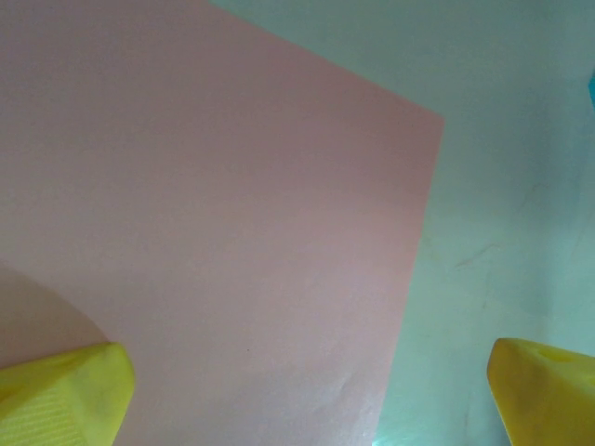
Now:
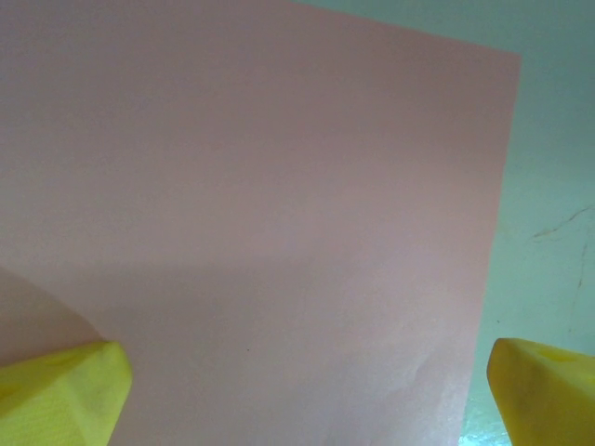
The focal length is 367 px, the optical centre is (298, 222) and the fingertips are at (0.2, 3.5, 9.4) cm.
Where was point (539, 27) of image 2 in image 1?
[461, 98]
